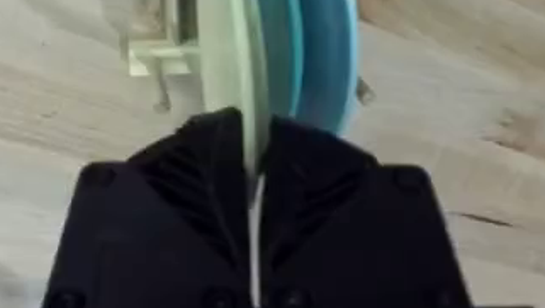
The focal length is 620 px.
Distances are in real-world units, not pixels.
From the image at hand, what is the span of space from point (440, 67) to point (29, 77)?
24.5 centimetres

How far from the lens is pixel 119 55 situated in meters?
0.337

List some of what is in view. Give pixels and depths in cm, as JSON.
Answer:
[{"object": "dish rack", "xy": [160, 2], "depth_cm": 32.6}]

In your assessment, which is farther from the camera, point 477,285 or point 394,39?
point 477,285

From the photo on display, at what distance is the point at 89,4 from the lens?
1.044 ft

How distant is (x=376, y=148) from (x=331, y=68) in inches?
6.92

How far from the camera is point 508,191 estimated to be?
459 millimetres

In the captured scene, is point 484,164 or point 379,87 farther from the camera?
point 484,164

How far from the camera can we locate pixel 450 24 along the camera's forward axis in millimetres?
375

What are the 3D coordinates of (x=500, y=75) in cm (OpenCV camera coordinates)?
(14.6, -5.1, 40.4)

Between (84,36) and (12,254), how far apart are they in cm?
15.2

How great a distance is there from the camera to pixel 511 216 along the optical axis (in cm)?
47.3

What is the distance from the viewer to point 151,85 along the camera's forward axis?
0.351 meters

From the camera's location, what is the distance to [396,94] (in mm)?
393

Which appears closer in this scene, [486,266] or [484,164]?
[484,164]

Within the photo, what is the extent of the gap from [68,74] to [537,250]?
0.374m

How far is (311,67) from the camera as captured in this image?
0.250 meters

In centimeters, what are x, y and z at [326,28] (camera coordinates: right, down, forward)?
(2.1, -4.9, 24.1)
